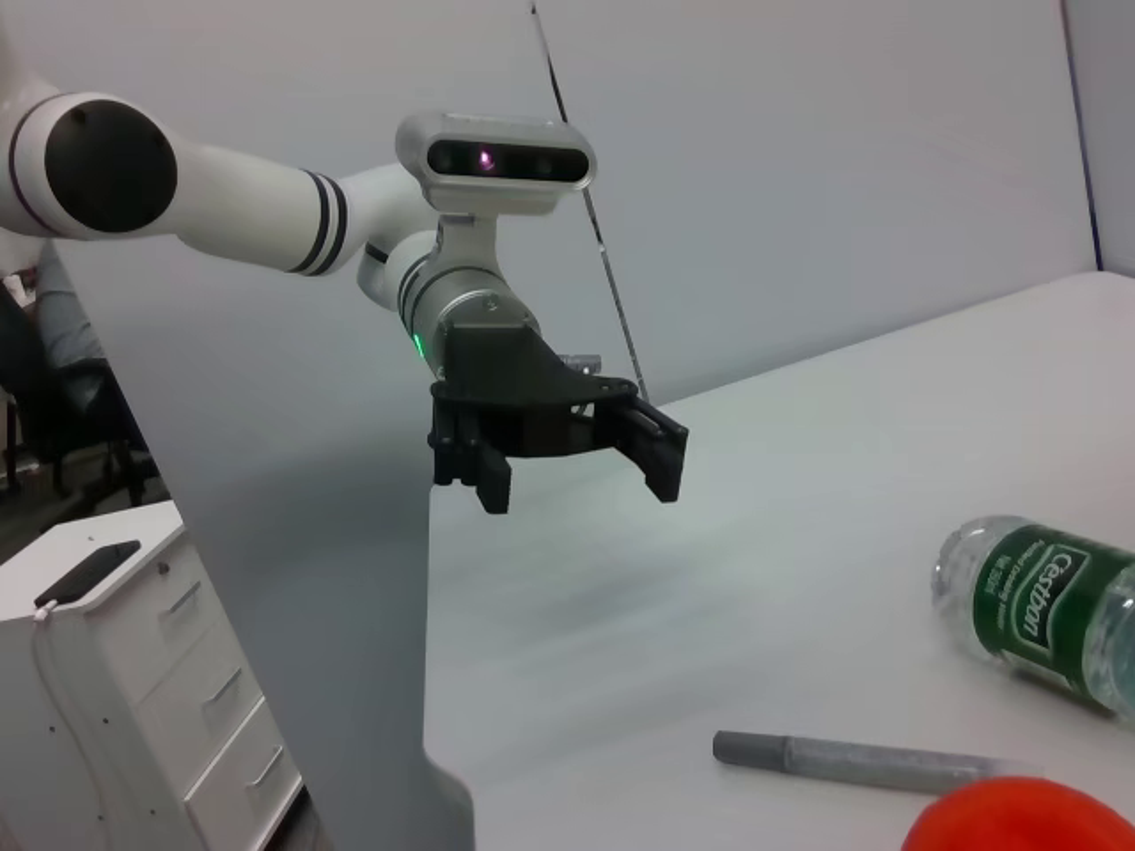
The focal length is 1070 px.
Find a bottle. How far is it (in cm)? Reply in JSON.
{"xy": [1031, 594], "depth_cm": 42.8}
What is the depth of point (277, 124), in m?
0.805
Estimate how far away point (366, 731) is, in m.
0.980
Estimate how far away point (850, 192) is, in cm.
89.0
